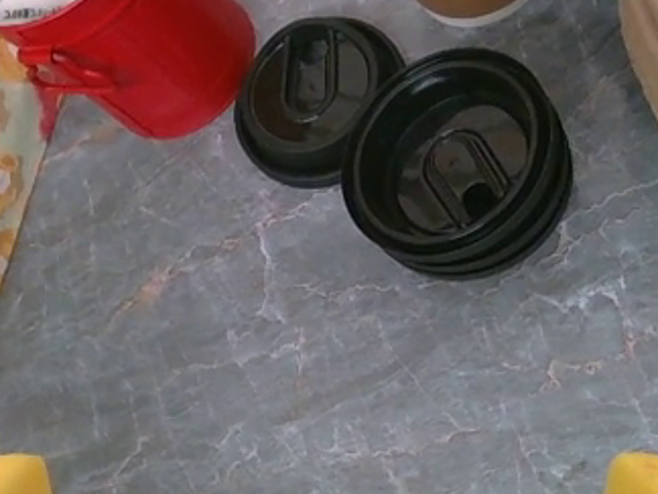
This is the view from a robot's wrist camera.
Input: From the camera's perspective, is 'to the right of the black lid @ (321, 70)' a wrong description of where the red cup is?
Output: yes
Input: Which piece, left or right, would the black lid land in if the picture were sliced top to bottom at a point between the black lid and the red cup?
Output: right
